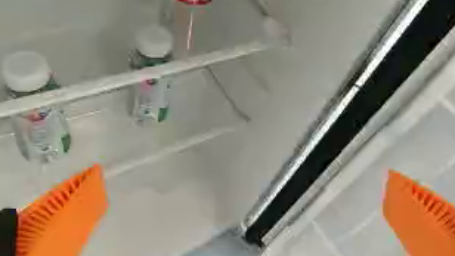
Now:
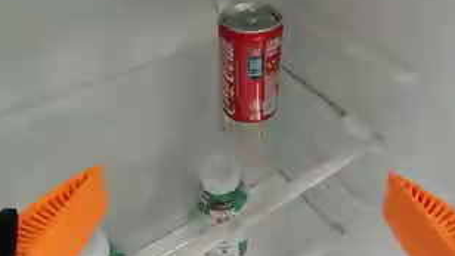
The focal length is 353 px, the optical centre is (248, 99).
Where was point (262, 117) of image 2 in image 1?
[198, 1]
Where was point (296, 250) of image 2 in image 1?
[206, 126]
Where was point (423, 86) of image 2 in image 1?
out of view
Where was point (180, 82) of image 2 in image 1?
out of view
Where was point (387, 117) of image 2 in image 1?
[296, 21]
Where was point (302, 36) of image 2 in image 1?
out of view
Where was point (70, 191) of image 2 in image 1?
on the gripper
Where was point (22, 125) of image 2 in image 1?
out of view
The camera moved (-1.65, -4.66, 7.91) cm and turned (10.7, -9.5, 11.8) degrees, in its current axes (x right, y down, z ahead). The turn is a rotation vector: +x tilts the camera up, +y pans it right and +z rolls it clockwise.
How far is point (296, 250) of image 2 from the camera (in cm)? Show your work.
In image 1: (206, 126)
Lens distortion: small
Corrected for the turn = (206, 126) rotated by (-10.7, 9.5, -11.8) degrees = (278, 196)
Disparity in y = 196 - 250 = -54 px
Pixels from centre = 196 - 99 = 97 px
Depth = (focal length * move down - pixels from centre * move ahead) / disparity = (353 * (-4.66) - 97 * 7.91) / (-54) = (-1644.98 - 767.27) / (-54) = -2412.25 / (-54) = 44.7 cm
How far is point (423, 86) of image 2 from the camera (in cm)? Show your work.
In image 1: out of view, so can't triangulate
Depth ≈ 27.6 cm
